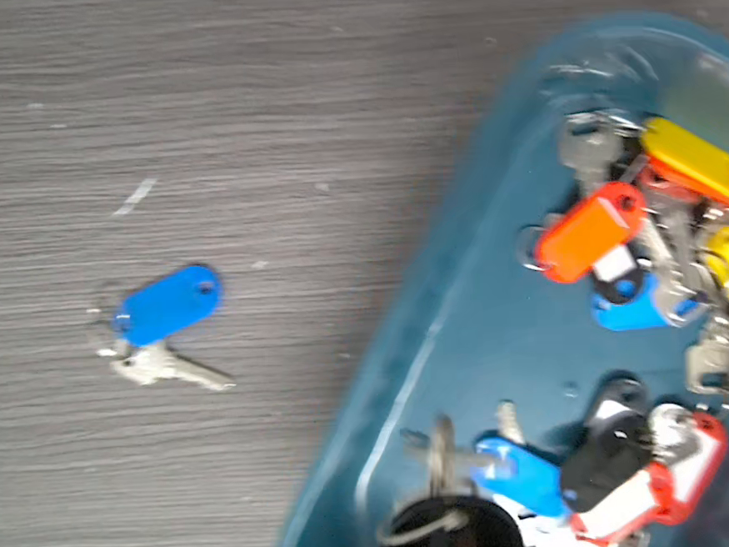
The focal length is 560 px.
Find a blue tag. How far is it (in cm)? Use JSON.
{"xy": [177, 302], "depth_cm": 24.6}
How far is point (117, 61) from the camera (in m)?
0.243
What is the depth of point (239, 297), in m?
0.249
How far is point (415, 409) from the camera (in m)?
0.245
